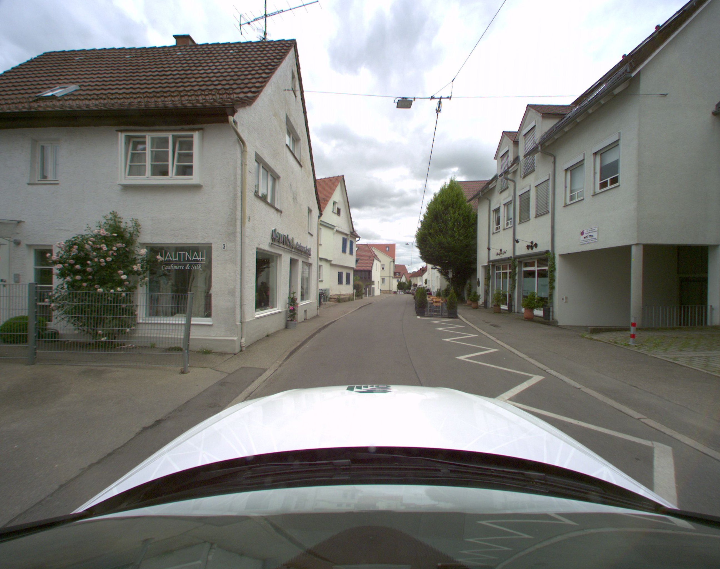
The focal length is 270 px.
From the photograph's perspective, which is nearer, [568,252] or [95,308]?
[95,308]

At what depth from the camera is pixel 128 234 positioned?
5.87m

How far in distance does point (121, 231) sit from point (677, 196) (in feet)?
49.1

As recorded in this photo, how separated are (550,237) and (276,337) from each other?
1209 cm

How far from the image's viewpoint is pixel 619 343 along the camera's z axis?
6.60m

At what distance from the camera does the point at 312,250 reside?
39.2 feet

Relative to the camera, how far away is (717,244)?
8.20 metres

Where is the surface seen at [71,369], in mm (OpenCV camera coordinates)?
(-4761, 1379, 4373)

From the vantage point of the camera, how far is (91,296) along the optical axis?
223 inches

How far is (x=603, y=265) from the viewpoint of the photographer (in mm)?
11387

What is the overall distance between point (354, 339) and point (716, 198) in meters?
11.7

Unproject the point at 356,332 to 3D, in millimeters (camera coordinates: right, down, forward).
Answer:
(-270, 1576, 8663)

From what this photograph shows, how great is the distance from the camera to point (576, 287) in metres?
11.4

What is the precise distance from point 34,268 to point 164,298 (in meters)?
2.84

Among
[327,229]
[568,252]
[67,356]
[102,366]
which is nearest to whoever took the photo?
[102,366]

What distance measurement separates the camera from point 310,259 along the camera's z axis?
11.6 m

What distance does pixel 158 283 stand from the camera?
251 inches

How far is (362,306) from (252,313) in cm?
1328

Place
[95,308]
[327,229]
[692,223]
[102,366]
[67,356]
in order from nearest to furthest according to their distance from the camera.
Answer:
[102,366], [67,356], [95,308], [692,223], [327,229]

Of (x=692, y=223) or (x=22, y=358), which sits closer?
(x=22, y=358)

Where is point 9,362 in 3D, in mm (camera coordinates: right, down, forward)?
(-5913, 1310, 4473)

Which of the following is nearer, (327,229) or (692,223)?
(692,223)

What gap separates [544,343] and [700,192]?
702cm
